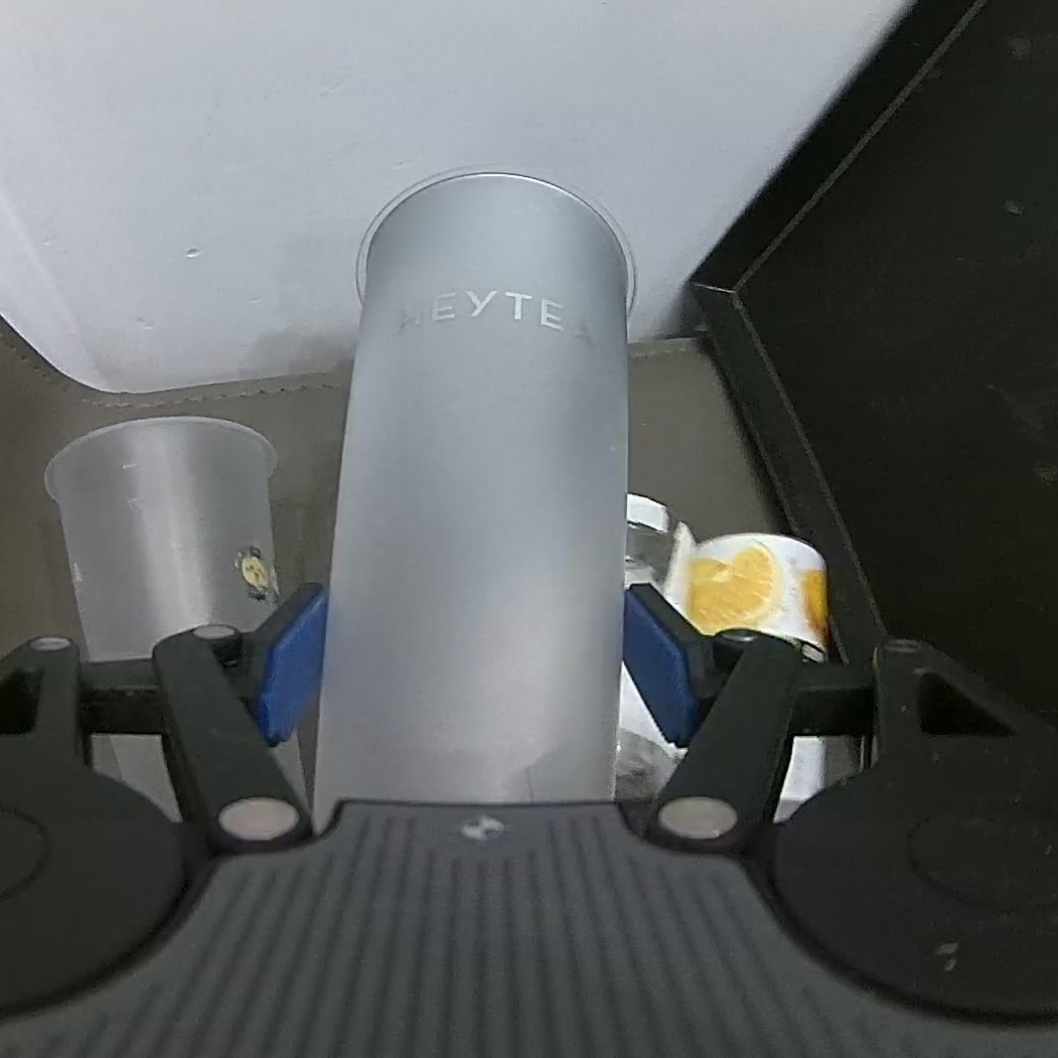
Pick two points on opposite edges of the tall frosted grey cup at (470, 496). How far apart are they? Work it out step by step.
Physical size ≈ 5.1 cm
Edges: (339, 490), (626, 505)
Apparent size = √((626 − 339)² + (505 − 490)²) = 287 px
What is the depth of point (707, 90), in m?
0.283
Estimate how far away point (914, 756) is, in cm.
6.4
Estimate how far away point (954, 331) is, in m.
0.286
